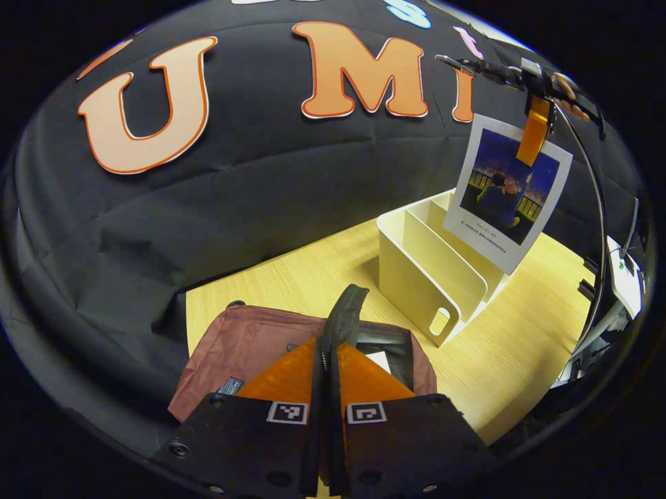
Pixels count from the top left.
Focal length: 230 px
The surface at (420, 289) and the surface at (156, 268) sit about twenty-four inches from each other.
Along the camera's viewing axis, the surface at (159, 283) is eighteen inches out.
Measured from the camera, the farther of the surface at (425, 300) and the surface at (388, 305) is the surface at (388, 305).
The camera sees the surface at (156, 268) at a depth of seventeen inches.
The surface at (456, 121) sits twenty-one inches from the camera.
